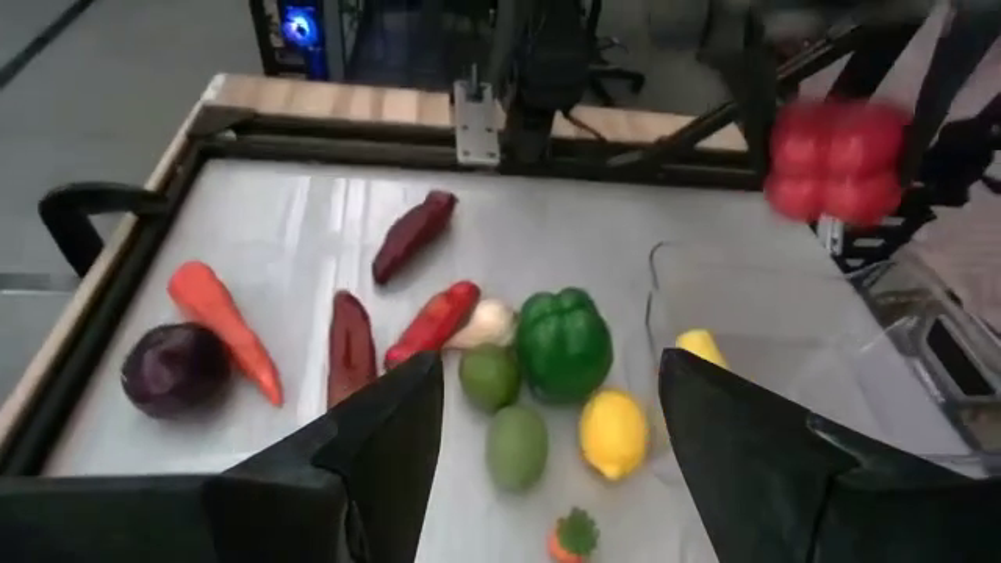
Determine the physical width of the green pepper near <560, 337>.
Options: 2.8 in | 1.6 in | 0.9 in
Answer:
2.8 in
